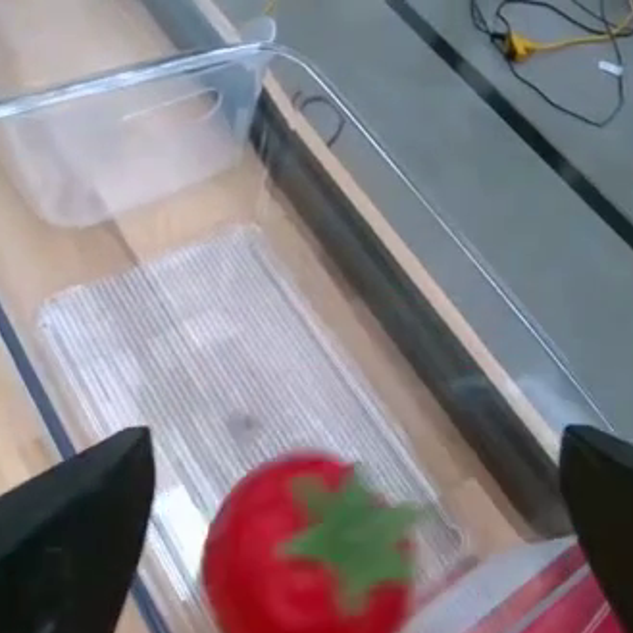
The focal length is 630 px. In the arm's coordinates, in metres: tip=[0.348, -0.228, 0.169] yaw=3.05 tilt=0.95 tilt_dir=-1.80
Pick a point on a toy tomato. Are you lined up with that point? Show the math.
Toy tomato: pixel (303, 564)
Where the gripper would land, going straight down: (266, 588)
Error right in the picture ≈ 0.010 m
Error up in the picture ≈ 0.007 m
Picture right, in the arm's axes = (cos(yaw), sin(yaw)) = (cos(3.05), sin(3.05)) = (-0.996, 0.091)
Picture up, in the arm's axes = (-sin(yaw), cos(yaw)) = (-0.091, -0.996)
Move = error right × picture right + error up × picture up = 0.010 × (-0.996, 0.091) + 0.007 × (-0.091, -0.996) = (-0.011, -0.006) m
Target = tip + move = (0.348, -0.228) + (-0.011, -0.006) = (0.337, -0.234) m
Length of the move = √((-0.011)² + (-0.006)²) = 0.013 m
Lined up (within 0.02 m)? 0.013 < 0.02, so yes
